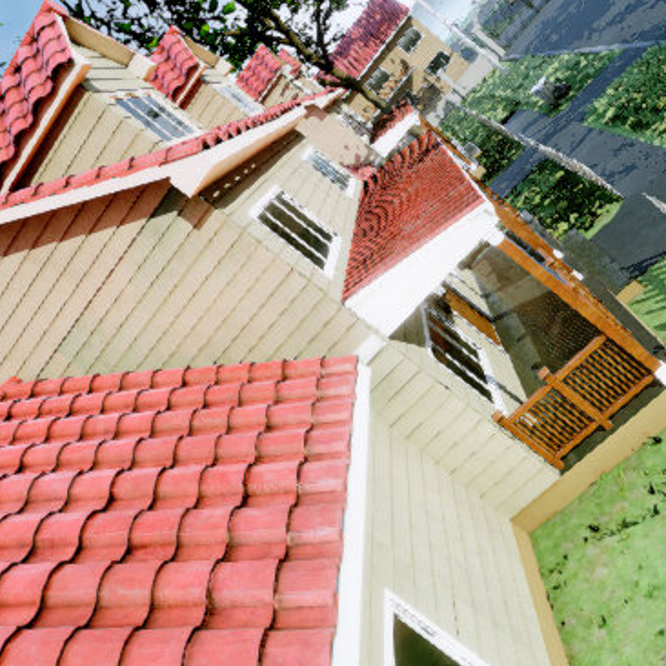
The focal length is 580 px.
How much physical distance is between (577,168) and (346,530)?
1063 centimetres

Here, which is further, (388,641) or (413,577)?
(413,577)

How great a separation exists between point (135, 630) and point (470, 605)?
3.41 metres

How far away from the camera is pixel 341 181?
12986 mm

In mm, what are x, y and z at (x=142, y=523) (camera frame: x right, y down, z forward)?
(-1587, 1516, 5051)

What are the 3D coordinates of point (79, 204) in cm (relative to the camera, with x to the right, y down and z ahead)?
(-314, -159, 683)

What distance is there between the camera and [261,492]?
209 inches

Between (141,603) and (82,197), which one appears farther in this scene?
(82,197)

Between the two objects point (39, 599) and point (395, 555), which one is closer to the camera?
point (39, 599)

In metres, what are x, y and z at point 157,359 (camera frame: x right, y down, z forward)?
(-2.33, 0.30, 7.68)

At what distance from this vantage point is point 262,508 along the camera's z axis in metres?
5.04

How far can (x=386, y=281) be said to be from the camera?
701cm

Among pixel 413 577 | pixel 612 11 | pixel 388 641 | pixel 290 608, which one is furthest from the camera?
pixel 612 11

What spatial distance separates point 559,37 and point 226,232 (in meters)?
25.3

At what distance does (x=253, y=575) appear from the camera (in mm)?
4409

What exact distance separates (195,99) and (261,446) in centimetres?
834

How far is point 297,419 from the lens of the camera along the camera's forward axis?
622 centimetres

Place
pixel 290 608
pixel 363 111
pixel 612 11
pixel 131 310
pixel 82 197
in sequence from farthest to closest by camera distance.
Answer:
pixel 363 111 → pixel 612 11 → pixel 131 310 → pixel 82 197 → pixel 290 608

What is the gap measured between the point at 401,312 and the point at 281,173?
4.01 meters

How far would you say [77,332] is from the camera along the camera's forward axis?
761cm

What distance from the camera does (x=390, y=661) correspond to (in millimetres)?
5002

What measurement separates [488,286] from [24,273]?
9618mm

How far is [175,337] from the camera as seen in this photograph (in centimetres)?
752
